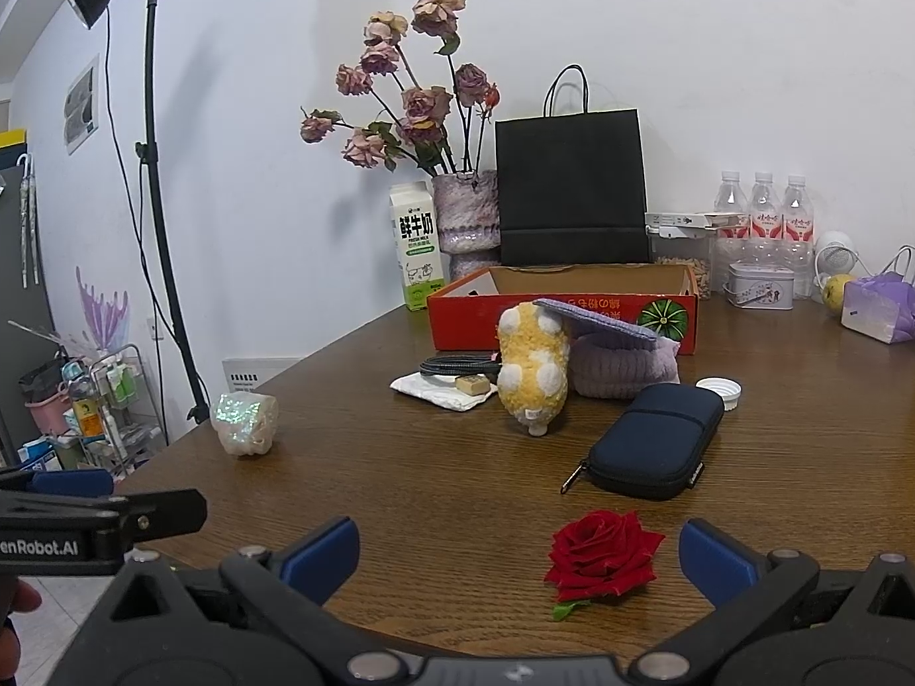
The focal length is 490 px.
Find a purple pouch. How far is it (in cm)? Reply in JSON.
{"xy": [885, 308], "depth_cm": 53.9}
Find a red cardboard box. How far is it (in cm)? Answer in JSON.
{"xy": [462, 324], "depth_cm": 61.0}
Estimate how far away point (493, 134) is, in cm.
86.9
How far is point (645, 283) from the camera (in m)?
0.744
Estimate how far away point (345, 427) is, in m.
0.455
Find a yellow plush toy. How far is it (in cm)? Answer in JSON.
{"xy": [532, 380], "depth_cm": 37.3}
